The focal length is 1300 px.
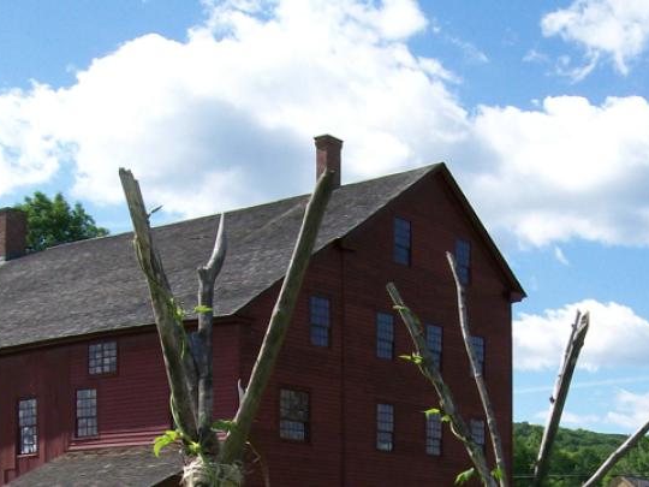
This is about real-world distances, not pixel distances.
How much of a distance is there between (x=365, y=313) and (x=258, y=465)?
238 inches

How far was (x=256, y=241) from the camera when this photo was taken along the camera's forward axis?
3471cm

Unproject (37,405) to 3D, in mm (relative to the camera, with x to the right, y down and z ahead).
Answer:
(-7282, 4123, 33286)

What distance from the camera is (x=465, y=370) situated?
3660cm

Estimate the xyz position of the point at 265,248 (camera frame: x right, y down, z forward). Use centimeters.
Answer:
(-153, 12, 3361)

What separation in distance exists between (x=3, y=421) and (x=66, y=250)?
31.8 feet

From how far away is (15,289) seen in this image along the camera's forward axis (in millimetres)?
39903

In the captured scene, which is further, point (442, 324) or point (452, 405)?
point (442, 324)

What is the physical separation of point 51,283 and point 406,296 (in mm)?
11120

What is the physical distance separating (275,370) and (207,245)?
7.51 m

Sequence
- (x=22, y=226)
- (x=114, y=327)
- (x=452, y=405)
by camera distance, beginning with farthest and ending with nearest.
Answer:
(x=22, y=226), (x=114, y=327), (x=452, y=405)

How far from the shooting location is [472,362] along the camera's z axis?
10.6 metres

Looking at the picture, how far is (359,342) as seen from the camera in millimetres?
33144

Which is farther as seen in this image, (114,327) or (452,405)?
(114,327)

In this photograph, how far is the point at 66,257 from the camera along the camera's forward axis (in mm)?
41498

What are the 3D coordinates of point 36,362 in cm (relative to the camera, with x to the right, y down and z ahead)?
(-739, 306, 3366)

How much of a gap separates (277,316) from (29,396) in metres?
27.9

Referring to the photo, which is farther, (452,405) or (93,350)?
(93,350)

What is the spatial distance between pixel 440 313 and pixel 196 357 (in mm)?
29155

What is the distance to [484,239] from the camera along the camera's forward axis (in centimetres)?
3852

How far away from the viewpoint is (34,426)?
110ft

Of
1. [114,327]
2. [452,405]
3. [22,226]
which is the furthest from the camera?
[22,226]

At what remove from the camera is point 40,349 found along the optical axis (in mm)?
33504
